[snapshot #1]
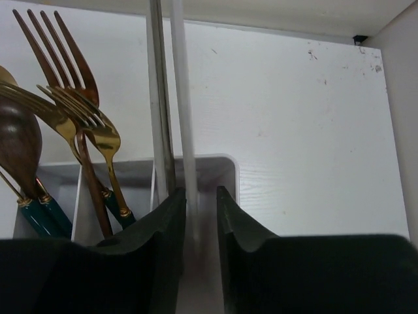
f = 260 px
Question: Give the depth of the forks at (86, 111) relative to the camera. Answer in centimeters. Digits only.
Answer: 14.5

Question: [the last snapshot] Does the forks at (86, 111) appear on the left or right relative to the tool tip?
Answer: left

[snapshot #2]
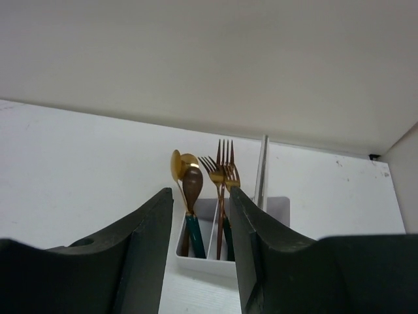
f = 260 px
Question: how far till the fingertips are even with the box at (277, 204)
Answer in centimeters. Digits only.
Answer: 10.4

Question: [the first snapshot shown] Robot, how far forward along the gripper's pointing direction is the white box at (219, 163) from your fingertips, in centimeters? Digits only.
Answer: 1.7

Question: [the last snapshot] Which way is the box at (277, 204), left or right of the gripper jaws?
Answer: right

